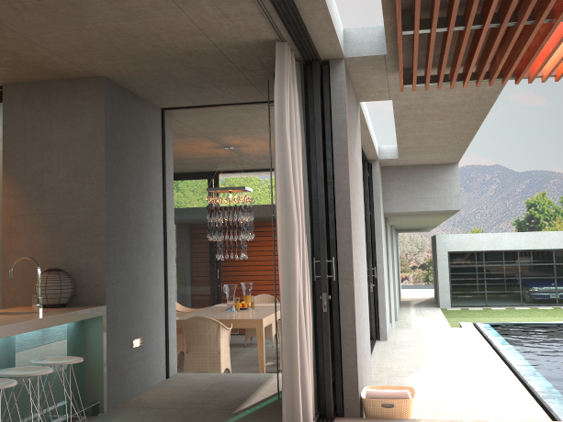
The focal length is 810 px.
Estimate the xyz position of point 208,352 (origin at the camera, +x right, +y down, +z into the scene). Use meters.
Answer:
(-0.90, 1.72, 9.98)

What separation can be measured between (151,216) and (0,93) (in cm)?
197

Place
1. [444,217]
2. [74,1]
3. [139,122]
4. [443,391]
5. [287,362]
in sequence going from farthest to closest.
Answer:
[444,217], [443,391], [139,122], [287,362], [74,1]

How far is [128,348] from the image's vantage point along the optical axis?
25.0ft

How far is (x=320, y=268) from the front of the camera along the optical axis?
6786 mm

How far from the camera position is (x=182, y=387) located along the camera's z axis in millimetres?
8206

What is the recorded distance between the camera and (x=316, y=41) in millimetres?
6291

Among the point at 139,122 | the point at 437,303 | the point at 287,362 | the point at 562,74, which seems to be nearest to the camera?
the point at 287,362

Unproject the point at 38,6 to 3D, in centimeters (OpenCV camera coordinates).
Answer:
(-157, -132, 509)

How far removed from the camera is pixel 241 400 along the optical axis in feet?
24.5

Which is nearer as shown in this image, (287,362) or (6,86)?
(287,362)

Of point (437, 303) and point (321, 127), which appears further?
point (437, 303)

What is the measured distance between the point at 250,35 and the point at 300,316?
2140mm

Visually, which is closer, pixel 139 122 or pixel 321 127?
pixel 321 127

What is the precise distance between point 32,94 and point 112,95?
2.40ft

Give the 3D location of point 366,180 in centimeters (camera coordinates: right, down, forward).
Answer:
(154, -57, 1487)

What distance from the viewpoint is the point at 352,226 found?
6.89 meters

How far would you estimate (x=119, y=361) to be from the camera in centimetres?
739

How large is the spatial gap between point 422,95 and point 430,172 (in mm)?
7623

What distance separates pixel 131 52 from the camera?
6.39 metres

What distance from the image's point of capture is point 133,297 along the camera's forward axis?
781 centimetres

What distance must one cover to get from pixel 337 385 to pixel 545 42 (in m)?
3.12

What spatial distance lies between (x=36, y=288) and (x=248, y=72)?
2665 millimetres
